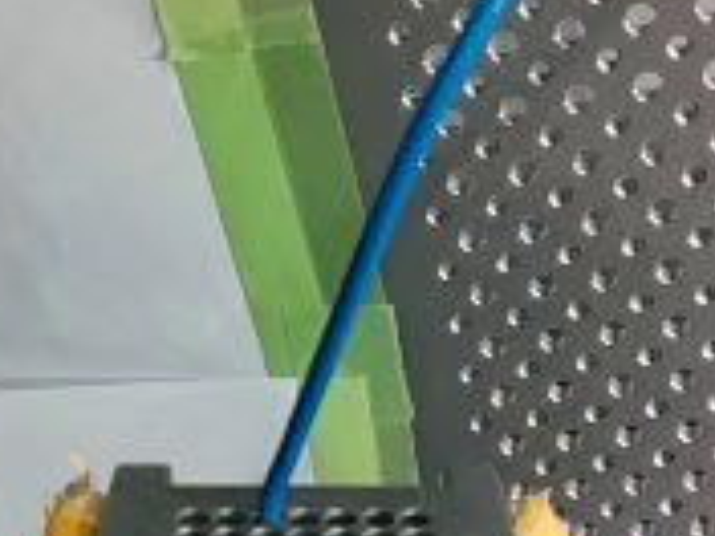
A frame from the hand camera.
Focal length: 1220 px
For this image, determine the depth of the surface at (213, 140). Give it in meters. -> 0.411 m.
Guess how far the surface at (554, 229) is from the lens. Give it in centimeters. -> 40.1 cm.
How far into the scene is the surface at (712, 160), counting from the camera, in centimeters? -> 38.2 cm.
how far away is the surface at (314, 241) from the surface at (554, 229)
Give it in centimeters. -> 8.0 cm.
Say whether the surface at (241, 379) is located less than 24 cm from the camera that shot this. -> No.
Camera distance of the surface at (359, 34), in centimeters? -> 38.8 cm.
